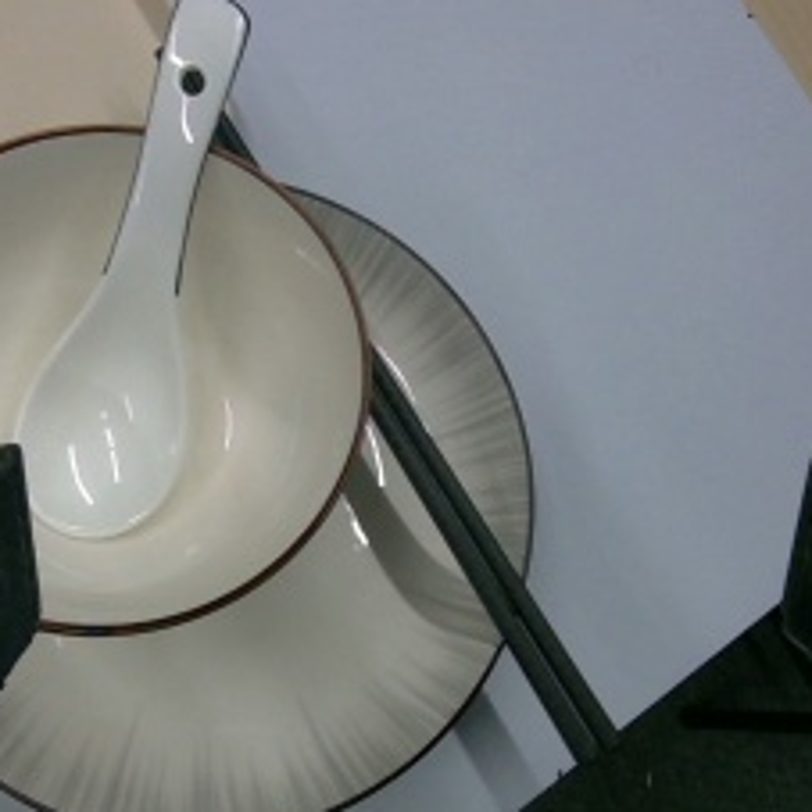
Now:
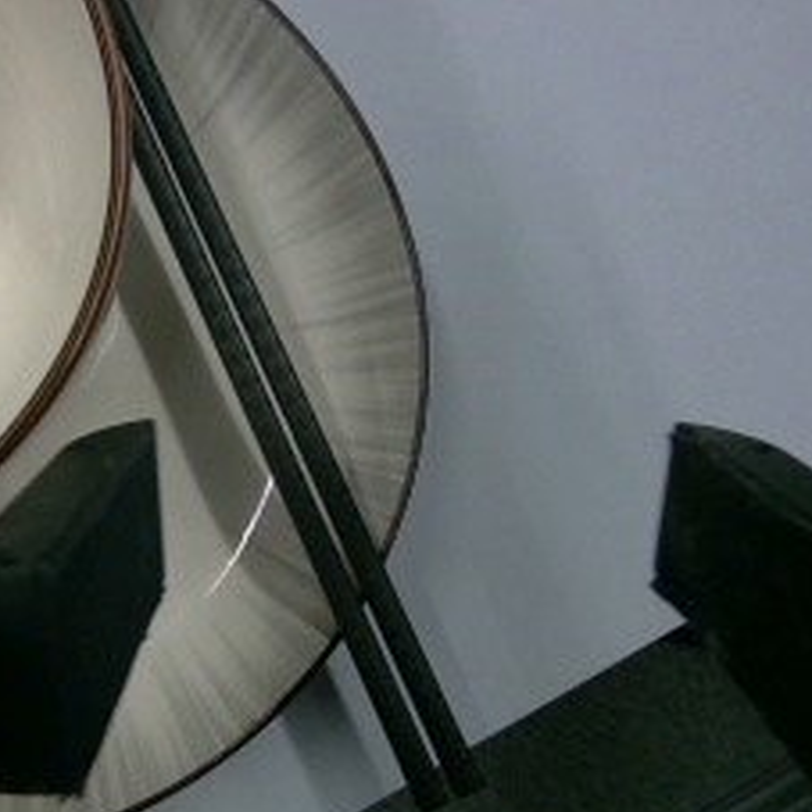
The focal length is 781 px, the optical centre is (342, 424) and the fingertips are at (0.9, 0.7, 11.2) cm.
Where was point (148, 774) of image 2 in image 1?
[386, 759]
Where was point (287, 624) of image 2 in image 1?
[462, 644]
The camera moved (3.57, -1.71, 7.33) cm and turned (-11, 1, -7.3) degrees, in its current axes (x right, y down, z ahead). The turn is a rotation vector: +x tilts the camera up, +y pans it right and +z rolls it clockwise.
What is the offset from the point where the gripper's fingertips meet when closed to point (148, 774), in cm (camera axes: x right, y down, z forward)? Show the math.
Match in image 1: (386, 759)
Lens distortion: small
Corrected for the turn = (386, 759) rotated by (11, -1, 7.3) degrees = (339, 595)
Shift in x = 339 − 148 = 191 px
Pixels from centre = 339 − 342 = -3 px
Depth = (focal length × move right − pixels from centre × move ahead) ÷ shift = (781 × 3.57 − (-3) × 7.33) ÷ 191 = (2788.17 − (-21.99)) ÷ 191 = 2810.16 ÷ 191 = 14.7 cm
Right of the camera = (x − centre x) × depth ÷ focal length = (148 − 342) × 14.7 ÷ 781 = -3.7 cm
Down from the camera = (y − centre y) × depth ÷ focal length = (774 − 424) × 14.7 ÷ 781 = 6.6 cm
Offset = (right, down, depth) − fingertips = (-3.7, 6.6, 14.7) − (0.9, 0.7, 11.2) = (-4.6, 5.9, 3.5) cm
Between the fingers? no
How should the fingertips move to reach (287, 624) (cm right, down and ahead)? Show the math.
Match in image 1: (462, 644)
Lens distortion: small
Corrected for the turn = (462, 644) rotated by (11, -1, 7.3) degrees = (426, 501)
Shift in x = 426 − 287 = 139 px
Pixels from centre = 426 − 342 = 84 px
Depth = (focal length × move right − pixels from centre × move ahead) ÷ shift = (781 × 3.57 − 84 × 7.33) ÷ 139 = (2788.17 − 615.72) ÷ 139 = 2172.45 ÷ 139 = 15.6 cm
Right of the camera = (x − centre x) × depth ÷ focal length = (287 − 342) × 15.6 ÷ 781 = -1.1 cm
Down from the camera = (y − centre y) × depth ÷ focal length = (624 − 424) × 15.6 ÷ 781 = 4.0 cm
Offset = (right, down, depth) − fingertips = (-1.1, 4.0, 15.6) − (0.9, 0.7, 11.2) = (-2.0, 3.3, 4.4) cm
Between the fingers? no
